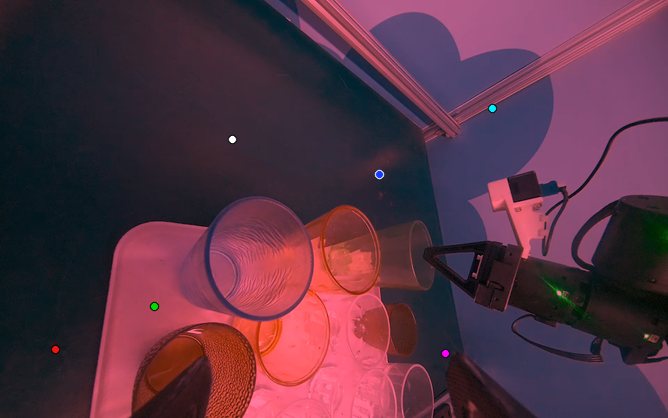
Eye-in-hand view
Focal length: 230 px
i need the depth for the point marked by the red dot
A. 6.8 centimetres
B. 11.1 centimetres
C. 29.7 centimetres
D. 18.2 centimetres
D.
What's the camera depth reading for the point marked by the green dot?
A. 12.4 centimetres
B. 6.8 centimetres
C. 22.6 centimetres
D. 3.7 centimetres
C.
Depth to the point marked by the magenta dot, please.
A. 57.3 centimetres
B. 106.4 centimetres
A.
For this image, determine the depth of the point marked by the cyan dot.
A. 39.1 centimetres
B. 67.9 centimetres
B.
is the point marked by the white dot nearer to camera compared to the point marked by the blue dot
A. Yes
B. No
A.
